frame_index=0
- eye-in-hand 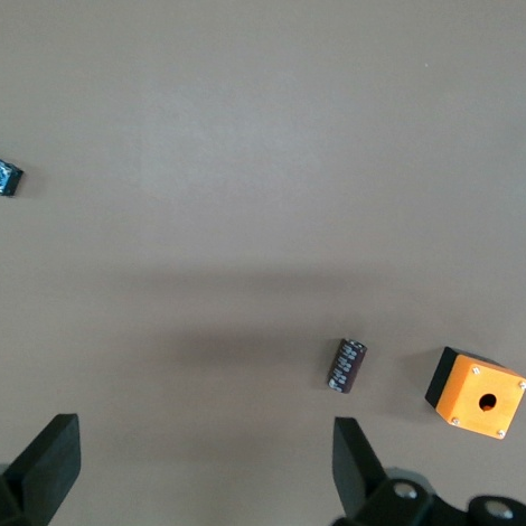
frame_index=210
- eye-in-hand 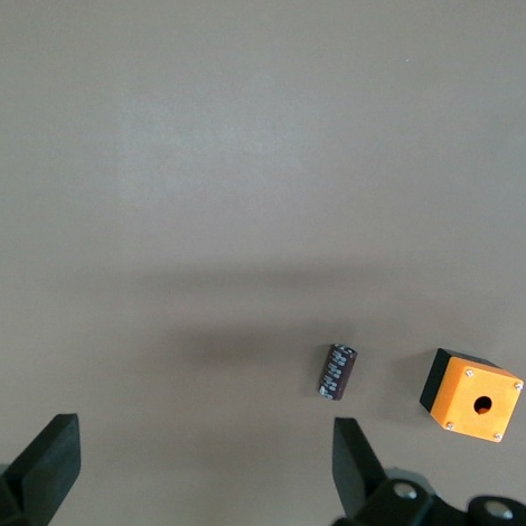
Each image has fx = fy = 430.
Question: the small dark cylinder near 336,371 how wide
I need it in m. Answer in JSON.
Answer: {"value_m": 0.031}

